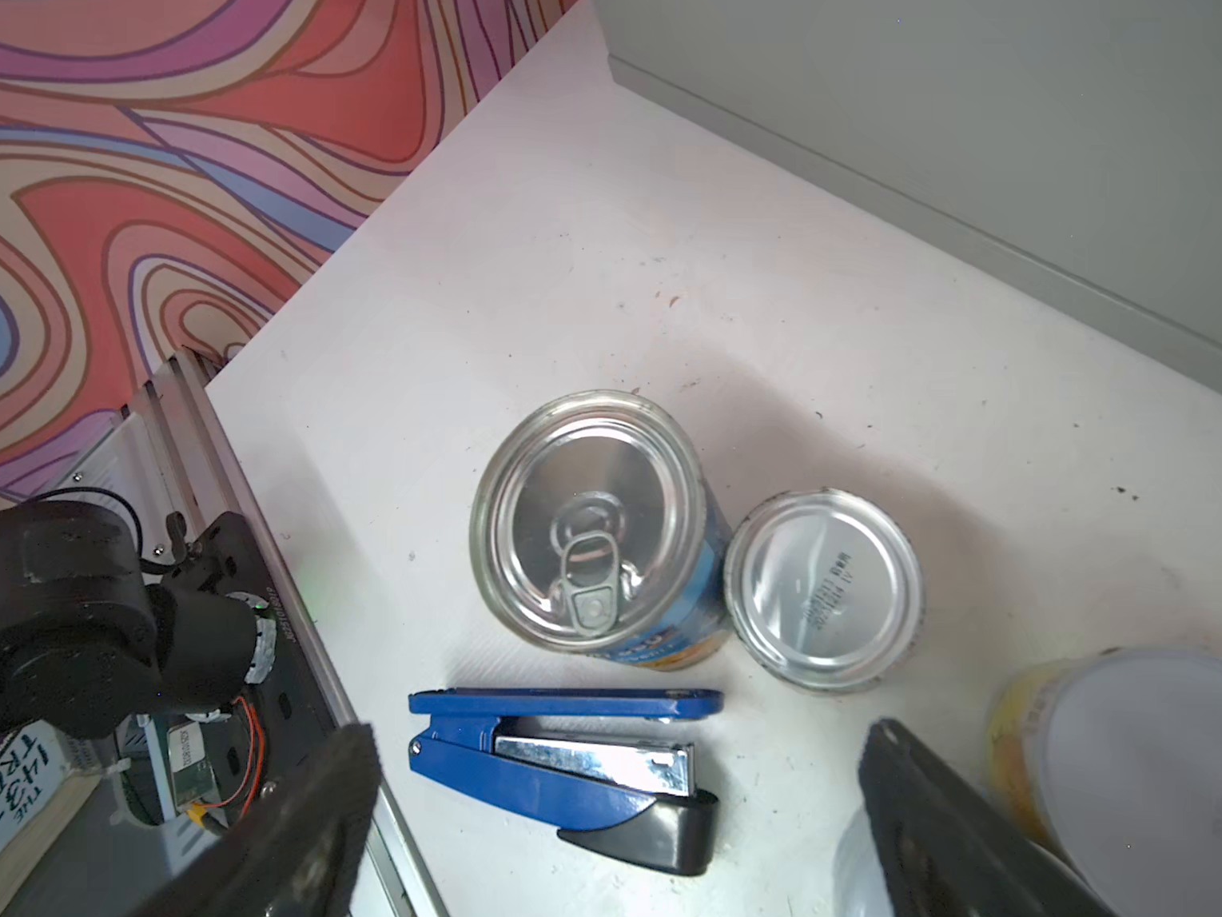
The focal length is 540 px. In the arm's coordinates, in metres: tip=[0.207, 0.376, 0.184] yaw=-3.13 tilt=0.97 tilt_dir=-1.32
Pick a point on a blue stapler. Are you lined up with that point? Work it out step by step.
Blue stapler: pixel (563, 764)
Going straight down, the gripper lands at: (734, 737)
Gap right in the picture ≈ -0.073 m
Gap up in the picture ≈ -0.010 m
Picture right, in the arm's axes = (cos(yaw), sin(yaw)) = (cos(-3.13), sin(-3.13)) = (-1.000, -0.012)
Picture up, in the arm's axes = (-sin(yaw), cos(yaw)) = (0.012, -1.000)
Move = gap right * picture right + gap up * picture up = -0.073 * (-1.000, -0.012) + (-0.010) * (0.012, -1.000) = (0.073, 0.011) m
New position = tip + move = (0.207, 0.376) + (0.073, 0.011) = (0.280, 0.387) m
Length of the move = sqrt(0.073^2 + 0.011^2) = 0.074 m
Lined up (within 0.02 m)? 0.074 >= 0.02, so no
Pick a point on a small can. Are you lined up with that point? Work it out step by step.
Small can: pixel (821, 588)
Going straight down, the gripper lands at: (734, 737)
Gap right in the picture ≈ 0.042 m
Gap up in the picture ≈ 0.043 m
Picture right, in the arm's axes = (cos(yaw), sin(yaw)) = (cos(-3.13), sin(-3.13)) = (-1.000, -0.012)
Picture up, in the arm's axes = (-sin(yaw), cos(yaw)) = (0.012, -1.000)
Move = gap right * picture right + gap up * picture up = 0.042 * (-1.000, -0.012) + 0.043 * (0.012, -1.000) = (-0.041, -0.044) m
New position = tip + move = (0.207, 0.376) + (-0.041, -0.044) = (0.166, 0.332) m
Length of the move = sqrt((-0.041)^2 + (-0.044)^2) = 0.060 m
Lined up (within 0.02 m)? 0.060 >= 0.02, so no
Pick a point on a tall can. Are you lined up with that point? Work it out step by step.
Tall can: pixel (587, 523)
Going straight down, the gripper lands at: (734, 737)
Gap right in the picture ≈ -0.030 m
Gap up in the picture ≈ 0.062 m
Picture right, in the arm's axes = (cos(yaw), sin(yaw)) = (cos(-3.13), sin(-3.13)) = (-1.000, -0.012)
Picture up, in the arm's axes = (-sin(yaw), cos(yaw)) = (0.012, -1.000)
Move = gap right * picture right + gap up * picture up = -0.030 * (-1.000, -0.012) + 0.062 * (0.012, -1.000) = (0.031, -0.062) m
New position = tip + move = (0.207, 0.376) + (0.031, -0.062) = (0.238, 0.314) m
Length of the move = sqrt(0.031^2 + (-0.062)^2) = 0.069 m
Lined up (within 0.02 m)? 0.069 >= 0.02, so no
